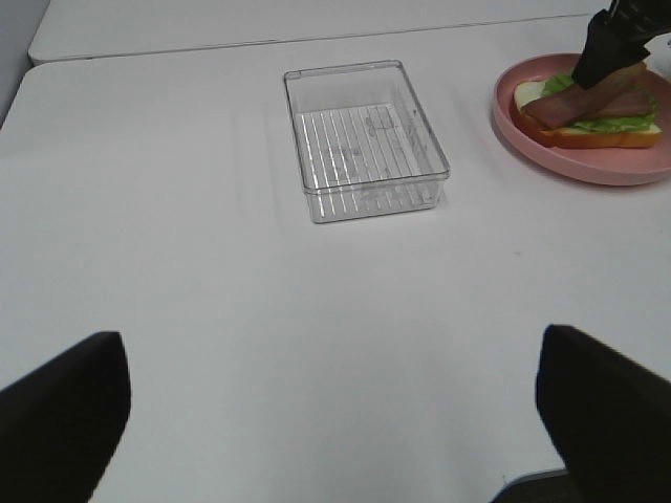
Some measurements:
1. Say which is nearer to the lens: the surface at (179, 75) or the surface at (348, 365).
The surface at (348, 365)
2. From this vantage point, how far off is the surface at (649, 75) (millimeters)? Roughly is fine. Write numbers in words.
Five hundred eighty-five millimetres
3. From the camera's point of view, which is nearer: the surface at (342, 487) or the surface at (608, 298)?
The surface at (342, 487)
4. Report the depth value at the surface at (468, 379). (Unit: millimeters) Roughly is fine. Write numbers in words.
Three hundred eighty-three millimetres
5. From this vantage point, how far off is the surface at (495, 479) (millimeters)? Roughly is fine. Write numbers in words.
Three hundred thirty-eight millimetres
